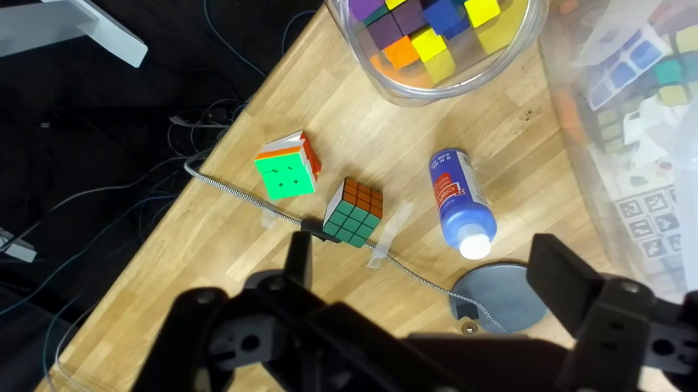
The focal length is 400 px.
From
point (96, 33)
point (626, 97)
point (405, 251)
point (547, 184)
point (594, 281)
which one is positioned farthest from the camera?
point (96, 33)

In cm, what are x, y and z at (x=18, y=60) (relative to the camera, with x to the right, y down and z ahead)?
(-99.0, -41.3, 120.0)

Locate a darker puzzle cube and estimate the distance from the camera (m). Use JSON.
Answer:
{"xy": [354, 212], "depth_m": 0.475}

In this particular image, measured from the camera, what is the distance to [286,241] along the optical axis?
585 millimetres

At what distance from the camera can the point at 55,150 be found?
1346 mm

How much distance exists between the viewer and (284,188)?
0.468 m

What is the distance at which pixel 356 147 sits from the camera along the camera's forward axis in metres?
0.494

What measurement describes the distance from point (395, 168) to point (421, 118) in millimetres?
71

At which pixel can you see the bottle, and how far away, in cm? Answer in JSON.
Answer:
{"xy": [461, 202], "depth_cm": 38.0}

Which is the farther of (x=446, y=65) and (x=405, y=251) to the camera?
(x=405, y=251)

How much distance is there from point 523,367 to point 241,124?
0.458m

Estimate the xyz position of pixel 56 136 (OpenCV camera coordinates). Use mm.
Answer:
(-966, -203, 1322)

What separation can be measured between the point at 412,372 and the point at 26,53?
1.547m

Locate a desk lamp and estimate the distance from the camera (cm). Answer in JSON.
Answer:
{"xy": [510, 291], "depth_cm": 57.6}

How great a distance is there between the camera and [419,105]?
0.461m

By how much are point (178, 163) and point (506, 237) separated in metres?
1.121

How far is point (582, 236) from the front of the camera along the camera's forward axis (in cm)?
53.7

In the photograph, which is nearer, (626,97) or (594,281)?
(594,281)

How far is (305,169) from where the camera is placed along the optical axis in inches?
17.96

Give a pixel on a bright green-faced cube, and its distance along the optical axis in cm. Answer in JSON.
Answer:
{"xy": [286, 174], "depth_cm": 45.9}

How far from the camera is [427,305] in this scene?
2.067ft
